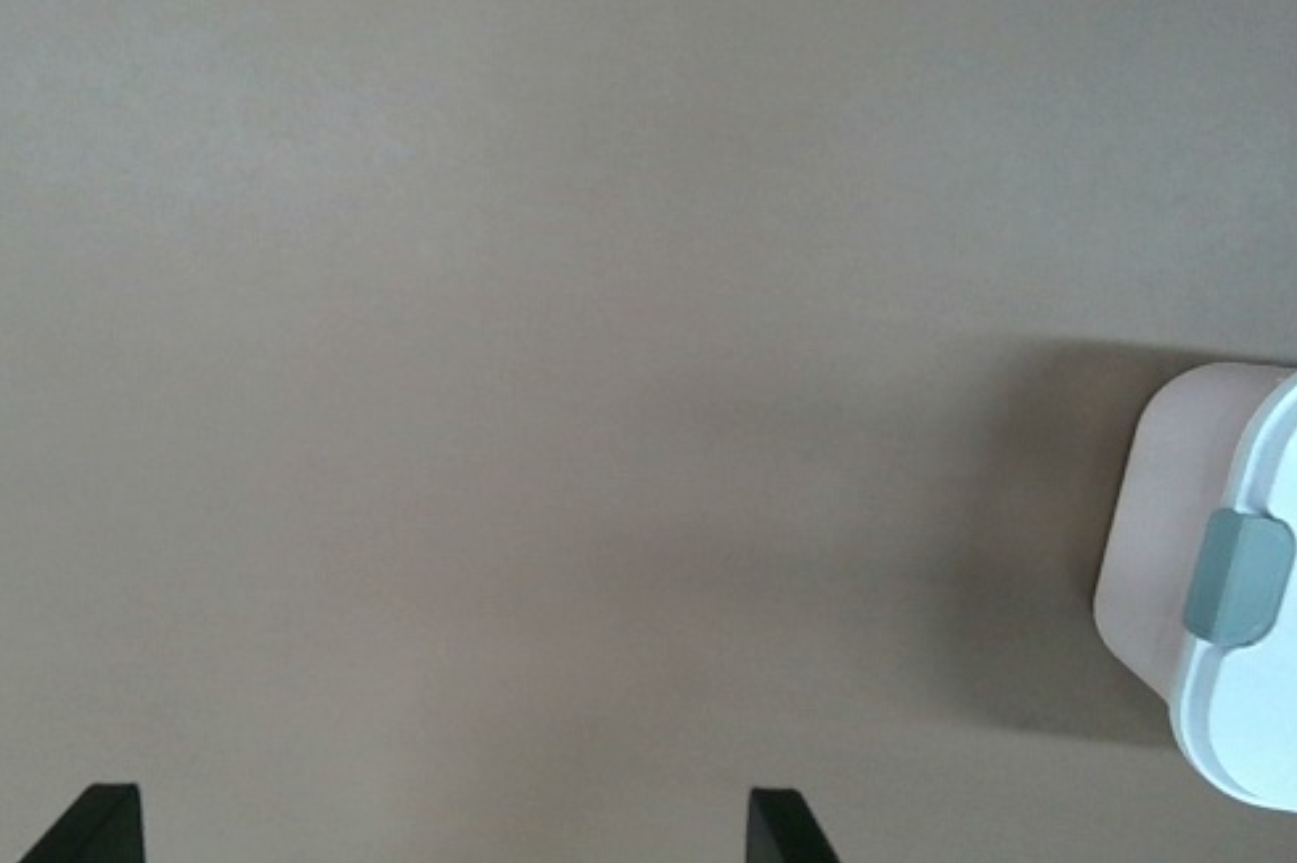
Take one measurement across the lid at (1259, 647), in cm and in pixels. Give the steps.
Physical size ≈ 20.0 cm
Endpoints: (1259, 411), (1259, 803)
Size in the image = 803 - 411 = 392 px
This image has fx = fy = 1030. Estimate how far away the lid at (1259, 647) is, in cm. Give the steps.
Depth = focal length · physical size / size in the image = 1030 · 20.0 / 392 = 52.6 cm
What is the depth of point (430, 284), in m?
0.628
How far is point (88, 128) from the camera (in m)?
0.615
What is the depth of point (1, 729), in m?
0.696
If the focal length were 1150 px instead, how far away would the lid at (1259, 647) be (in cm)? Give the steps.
Depth = focal length · physical size / size in the image = 1150 · 20.0 / 392 = 58.7 cm
